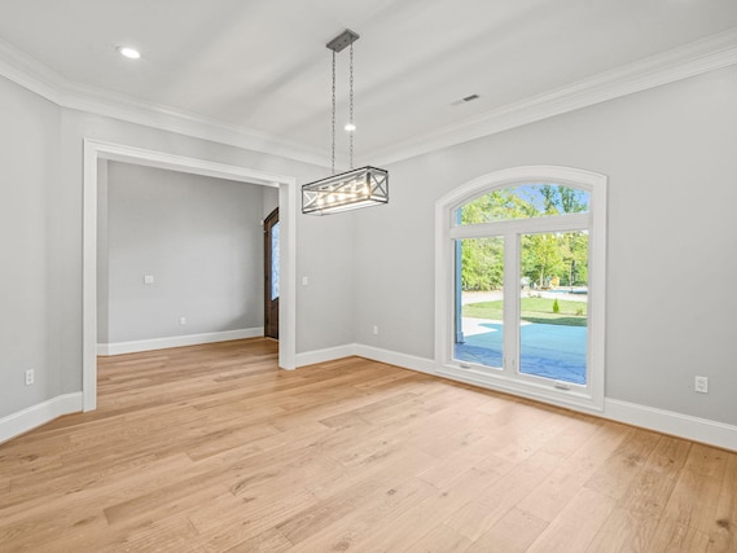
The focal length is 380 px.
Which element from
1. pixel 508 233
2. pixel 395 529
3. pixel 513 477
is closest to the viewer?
pixel 395 529

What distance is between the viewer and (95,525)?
1.94m

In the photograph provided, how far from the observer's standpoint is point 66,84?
3301 mm

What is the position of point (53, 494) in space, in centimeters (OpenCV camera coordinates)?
(-188, 130, 221)

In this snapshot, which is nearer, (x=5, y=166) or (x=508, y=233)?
(x=5, y=166)

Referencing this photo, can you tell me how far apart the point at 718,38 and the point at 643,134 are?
0.72 metres

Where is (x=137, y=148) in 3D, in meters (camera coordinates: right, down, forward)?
(-2.36, -1.31, 3.81)

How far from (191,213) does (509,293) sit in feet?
17.9

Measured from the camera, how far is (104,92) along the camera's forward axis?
3.48m

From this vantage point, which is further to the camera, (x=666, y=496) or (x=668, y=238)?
(x=668, y=238)

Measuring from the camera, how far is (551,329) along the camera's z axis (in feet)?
13.1

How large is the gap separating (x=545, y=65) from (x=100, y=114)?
406cm

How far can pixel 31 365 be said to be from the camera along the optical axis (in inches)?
123

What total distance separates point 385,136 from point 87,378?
4174 mm

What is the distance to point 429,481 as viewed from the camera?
2.44 m

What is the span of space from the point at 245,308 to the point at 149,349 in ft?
5.99

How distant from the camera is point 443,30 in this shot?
2699 millimetres

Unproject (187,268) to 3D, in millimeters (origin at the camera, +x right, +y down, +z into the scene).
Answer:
(-3217, -138, 6648)

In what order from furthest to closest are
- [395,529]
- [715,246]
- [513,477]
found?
[715,246] > [513,477] > [395,529]

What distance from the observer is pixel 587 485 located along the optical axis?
2419 mm

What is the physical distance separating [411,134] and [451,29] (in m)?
2.08

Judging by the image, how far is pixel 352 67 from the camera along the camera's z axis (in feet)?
10.4

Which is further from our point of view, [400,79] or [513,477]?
[400,79]
